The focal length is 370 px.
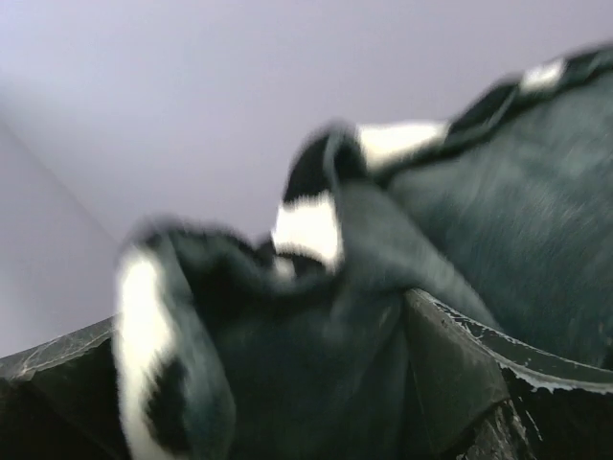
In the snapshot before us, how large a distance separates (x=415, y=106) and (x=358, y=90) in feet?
0.360

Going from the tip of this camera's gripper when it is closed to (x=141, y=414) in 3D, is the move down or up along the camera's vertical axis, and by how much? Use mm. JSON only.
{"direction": "down", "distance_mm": 24}

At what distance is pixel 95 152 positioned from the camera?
0.618 meters

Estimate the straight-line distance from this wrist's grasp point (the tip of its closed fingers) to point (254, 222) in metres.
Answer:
0.582

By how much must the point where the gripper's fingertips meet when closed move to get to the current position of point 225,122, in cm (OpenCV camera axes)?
(-13.9, -21.5, 48.8)

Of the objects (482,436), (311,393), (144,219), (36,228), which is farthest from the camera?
(144,219)

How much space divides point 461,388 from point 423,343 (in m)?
0.028

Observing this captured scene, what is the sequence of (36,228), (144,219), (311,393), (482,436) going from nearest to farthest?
(482,436)
(311,393)
(36,228)
(144,219)

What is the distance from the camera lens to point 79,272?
57.3 centimetres

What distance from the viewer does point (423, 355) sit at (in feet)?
0.392

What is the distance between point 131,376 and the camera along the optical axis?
9.9cm

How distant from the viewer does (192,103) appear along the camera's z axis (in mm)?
615

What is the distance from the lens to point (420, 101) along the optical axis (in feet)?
2.194

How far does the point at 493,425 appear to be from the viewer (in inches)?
2.99

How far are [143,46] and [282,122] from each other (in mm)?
243

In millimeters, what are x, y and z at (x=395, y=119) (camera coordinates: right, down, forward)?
(152, -207, 675)

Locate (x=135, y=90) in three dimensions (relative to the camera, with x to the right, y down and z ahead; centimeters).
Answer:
(-28.2, -22.9, 59.1)

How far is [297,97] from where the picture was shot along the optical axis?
2.099ft

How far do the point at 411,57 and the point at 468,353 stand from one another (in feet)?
2.158

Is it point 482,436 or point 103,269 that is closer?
point 482,436

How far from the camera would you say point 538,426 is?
0.202 feet

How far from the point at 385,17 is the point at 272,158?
0.298 m

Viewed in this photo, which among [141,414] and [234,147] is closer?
[141,414]

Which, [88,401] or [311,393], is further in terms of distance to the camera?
[311,393]

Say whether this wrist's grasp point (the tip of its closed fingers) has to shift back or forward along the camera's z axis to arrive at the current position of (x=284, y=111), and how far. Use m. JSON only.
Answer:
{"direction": "forward", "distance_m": 0.498}

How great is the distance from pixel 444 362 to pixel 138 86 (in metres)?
0.640

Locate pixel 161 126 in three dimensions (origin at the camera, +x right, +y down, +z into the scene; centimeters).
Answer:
(-25.1, -18.0, 62.0)
